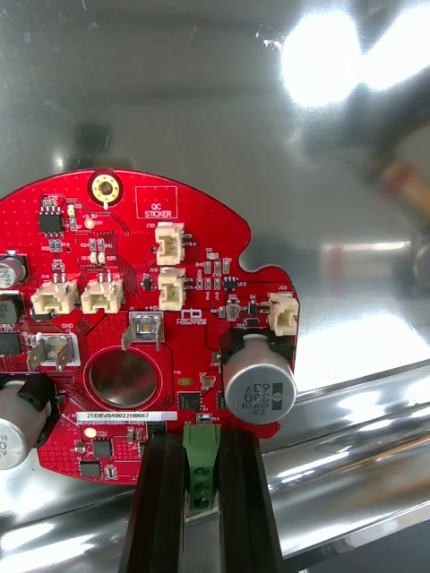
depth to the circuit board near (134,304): 9.7 centimeters
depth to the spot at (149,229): 9.1 centimeters
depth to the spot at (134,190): 8.8 centimeters
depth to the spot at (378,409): 16.4 centimeters
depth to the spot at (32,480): 12.2 centimeters
